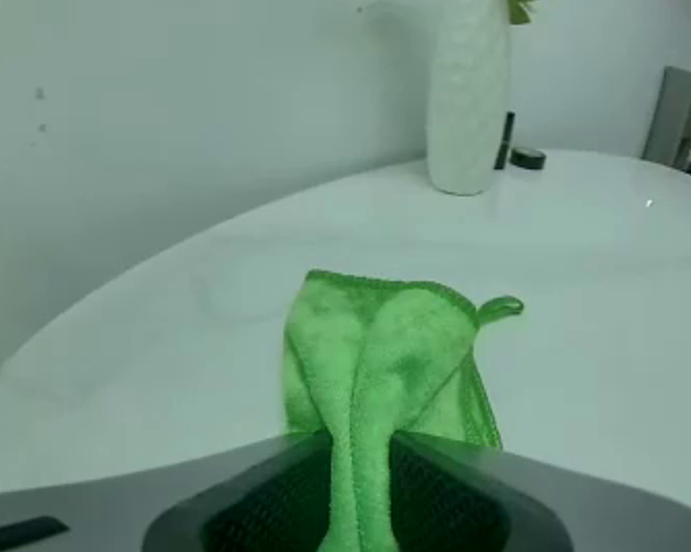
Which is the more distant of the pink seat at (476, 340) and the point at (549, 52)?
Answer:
The camera can't see the pink seat from here.
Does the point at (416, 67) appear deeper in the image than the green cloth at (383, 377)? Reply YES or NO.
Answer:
YES.
